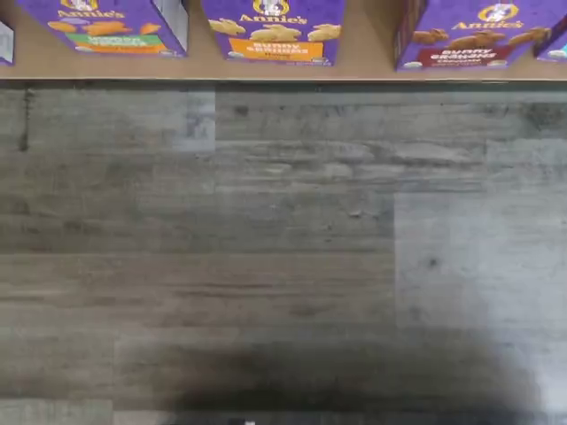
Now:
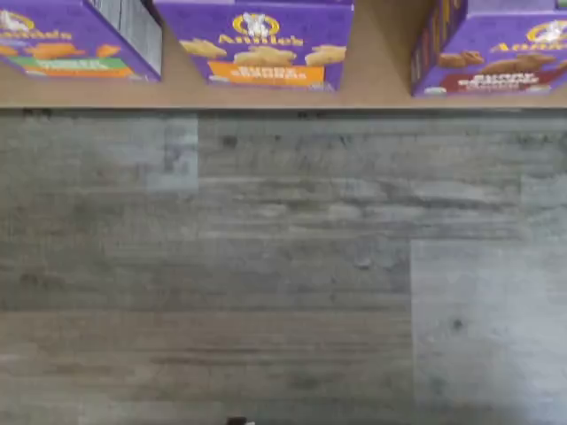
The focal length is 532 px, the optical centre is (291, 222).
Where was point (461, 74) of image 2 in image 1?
[432, 49]
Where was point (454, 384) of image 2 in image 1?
[429, 312]
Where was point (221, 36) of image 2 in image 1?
[243, 16]
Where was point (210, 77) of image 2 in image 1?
[229, 53]
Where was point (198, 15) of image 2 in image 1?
out of view
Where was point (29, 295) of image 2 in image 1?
[72, 239]
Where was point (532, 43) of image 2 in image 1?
[484, 22]
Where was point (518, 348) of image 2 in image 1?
[483, 282]
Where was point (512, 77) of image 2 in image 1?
[473, 52]
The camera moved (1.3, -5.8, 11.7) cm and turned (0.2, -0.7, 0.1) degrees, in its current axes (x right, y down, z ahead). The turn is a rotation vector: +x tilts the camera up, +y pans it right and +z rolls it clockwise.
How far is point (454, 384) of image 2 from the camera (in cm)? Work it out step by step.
Same point in image 1: (429, 312)
Lens distortion: small
Without the rotation = (429, 312) rotated by (-0.2, 0.7, -0.1) degrees = (436, 314)
Disparity in y = 314 - 384 = -70 px
Pixels from centre = 314 - 222 = 92 px
Depth = (focal length * move down - pixels from centre * move ahead) / disparity = (532 * (-5.8) - 92 * 11.7) / (-70) = (-3085.6 - 1076.4) / (-70) = -4162 / (-70) = 59.5 cm
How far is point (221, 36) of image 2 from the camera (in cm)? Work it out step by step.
Same point in image 1: (243, 16)
Lens distortion: small
Without the rotation = (243, 16) rotated by (-0.2, 0.7, -0.1) degrees = (249, 18)
Disparity in x = 249 - 221 = 28 px
Pixels from centre = 249 - 291 = -42 px
Depth = (focal length * move right - pixels from centre * move ahead) / disparity = (532 * 1.3 - (-42) * 11.7) / 28 = (691.6 - (-491.4)) / 28 = 1183 / 28 = 42.2 cm
